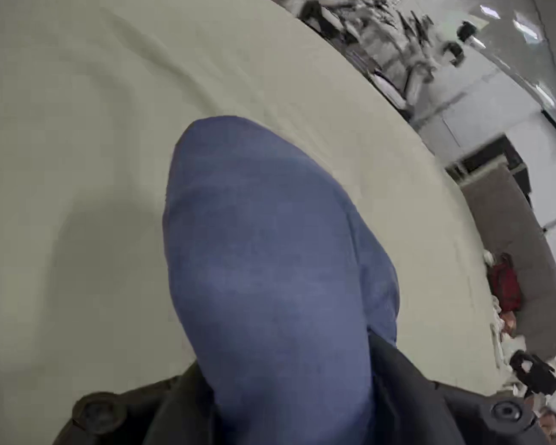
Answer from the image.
Point (x=388, y=159) has a depth from the camera of 491 millimeters.
From where the picture was taken, point (x=412, y=72) is about 1986 millimeters away.
Measured from the camera, point (x=396, y=268) is 303 millimeters away.
Of the pair point (x=185, y=35) and point (x=391, y=138), the one farther out is point (x=391, y=138).
The camera depth at point (x=345, y=139) is 384 millimeters.
The vector from point (x=345, y=139) to point (x=396, y=268) has a length of 226 millimeters.
